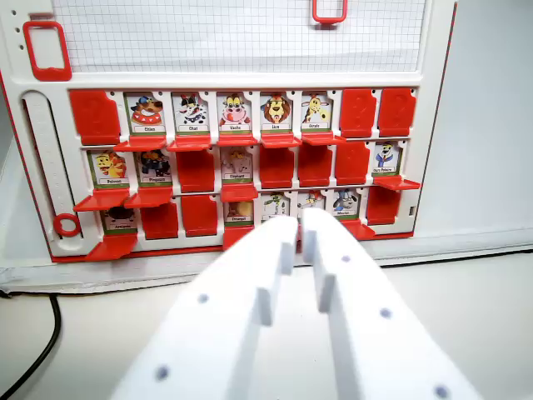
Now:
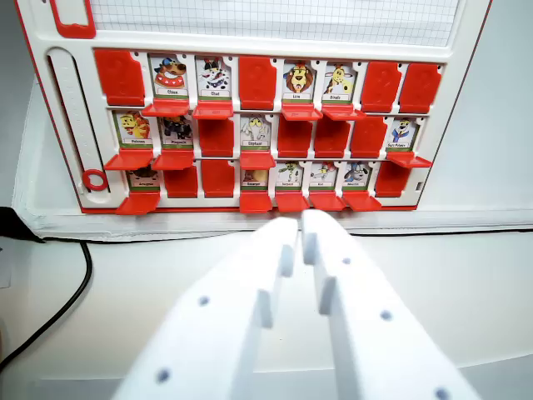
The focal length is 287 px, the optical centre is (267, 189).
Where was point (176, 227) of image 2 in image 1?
[156, 272]
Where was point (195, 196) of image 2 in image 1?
[175, 236]
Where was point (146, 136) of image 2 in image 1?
[123, 175]
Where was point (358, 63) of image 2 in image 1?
[332, 91]
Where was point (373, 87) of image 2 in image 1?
[350, 113]
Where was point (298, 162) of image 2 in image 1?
[283, 192]
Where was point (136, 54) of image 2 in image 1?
[112, 93]
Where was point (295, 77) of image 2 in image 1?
[272, 109]
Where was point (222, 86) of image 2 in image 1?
[200, 120]
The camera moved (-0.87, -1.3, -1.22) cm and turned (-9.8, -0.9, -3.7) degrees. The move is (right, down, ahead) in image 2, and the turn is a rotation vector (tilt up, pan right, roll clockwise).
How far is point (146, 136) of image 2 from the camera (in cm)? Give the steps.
In image 1: (123, 175)
Lens distortion: small
With the camera's turn undone = (123, 175) rotated by (9.8, 0.9, 3.7) degrees = (128, 116)
Disparity in y = 116 - 136 = -20 px
Pixels from centre = 116 - 189 = -73 px
Depth = (focal length × move down - pixels from centre × move ahead) / disparity = (287 × (-1.3) - (-73) × (-1.22)) / (-20) = (-373.1 - 89.06) / (-20) = -462.16 / (-20) = 23.1 cm
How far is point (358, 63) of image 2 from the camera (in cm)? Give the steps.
In image 1: (332, 91)
Lens distortion: small
With the camera's turn undone = (332, 91) rotated by (9.8, 0.9, 3.7) degrees = (350, 37)
Disparity in y = 37 - 63 = -26 px
Pixels from centre = 37 - 189 = -152 px
Depth = (focal length × move down - pixels from centre × move ahead) / disparity = (287 × (-1.3) - (-152) × (-1.22)) / (-26) = (-373.1 - 185.44) / (-26) = -558.54 / (-26) = 21.5 cm
